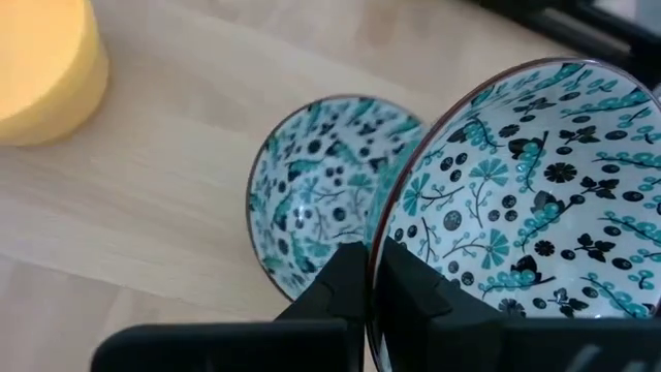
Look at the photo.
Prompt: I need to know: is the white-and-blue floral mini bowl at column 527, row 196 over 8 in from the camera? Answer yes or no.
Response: no

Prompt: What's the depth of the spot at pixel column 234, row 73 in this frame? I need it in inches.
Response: 10.2 in

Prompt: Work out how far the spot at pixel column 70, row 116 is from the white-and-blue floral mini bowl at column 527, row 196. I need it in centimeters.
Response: 24.5 cm

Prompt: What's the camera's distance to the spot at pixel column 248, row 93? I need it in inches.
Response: 10.2 in

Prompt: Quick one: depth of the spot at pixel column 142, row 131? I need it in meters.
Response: 0.231 m

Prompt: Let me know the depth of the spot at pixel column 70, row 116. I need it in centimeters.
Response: 19.2 cm

